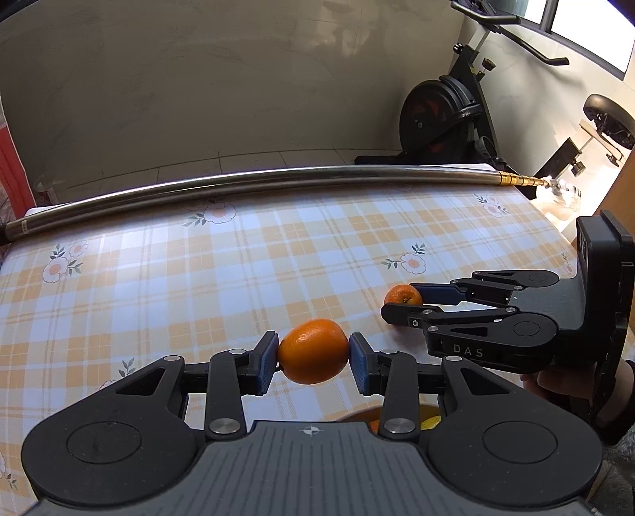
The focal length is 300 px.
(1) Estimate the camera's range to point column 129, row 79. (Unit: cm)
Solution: 85.5 cm
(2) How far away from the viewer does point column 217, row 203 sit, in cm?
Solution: 34.2 cm
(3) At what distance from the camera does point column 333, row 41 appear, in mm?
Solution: 1016 mm
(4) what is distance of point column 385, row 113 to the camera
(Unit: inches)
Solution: 54.5 in
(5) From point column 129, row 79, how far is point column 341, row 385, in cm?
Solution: 131.4 cm
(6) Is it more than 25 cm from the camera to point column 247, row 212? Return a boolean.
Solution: True
